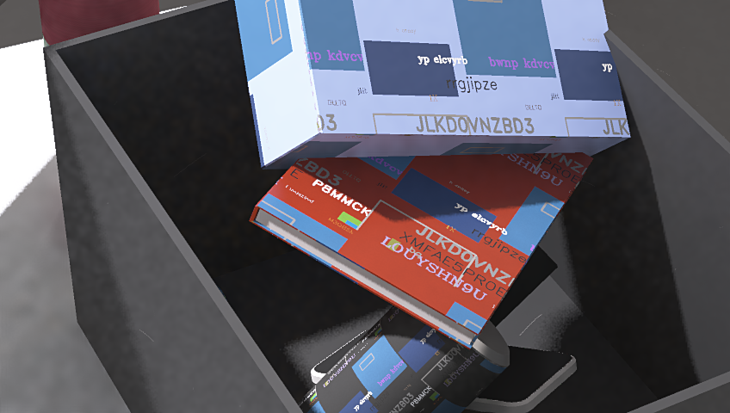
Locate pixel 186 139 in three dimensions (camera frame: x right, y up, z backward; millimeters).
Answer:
(-111, 41, -1201)

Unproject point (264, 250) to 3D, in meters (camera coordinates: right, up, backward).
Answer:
(-0.067, -0.030, -1.293)

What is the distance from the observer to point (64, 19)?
1206 millimetres

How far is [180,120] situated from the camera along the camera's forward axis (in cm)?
118.9

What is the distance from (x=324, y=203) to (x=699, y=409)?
0.745 feet

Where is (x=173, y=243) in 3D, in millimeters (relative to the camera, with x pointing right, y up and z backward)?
(-98, -19, -990)

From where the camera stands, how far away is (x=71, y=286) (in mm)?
1283

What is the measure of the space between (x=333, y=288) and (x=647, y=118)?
269 millimetres

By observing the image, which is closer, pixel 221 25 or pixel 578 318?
pixel 221 25

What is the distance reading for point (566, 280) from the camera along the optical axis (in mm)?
1270

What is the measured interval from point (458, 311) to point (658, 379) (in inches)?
10.00

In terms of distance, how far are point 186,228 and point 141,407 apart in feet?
0.44

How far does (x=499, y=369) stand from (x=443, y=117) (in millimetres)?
139

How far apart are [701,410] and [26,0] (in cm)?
237.7

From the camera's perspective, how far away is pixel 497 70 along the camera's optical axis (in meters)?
1.07

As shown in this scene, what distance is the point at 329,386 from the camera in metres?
1.03

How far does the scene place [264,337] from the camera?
4.079ft

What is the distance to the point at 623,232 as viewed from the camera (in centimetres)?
117.9

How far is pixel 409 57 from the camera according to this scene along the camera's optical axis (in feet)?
3.42
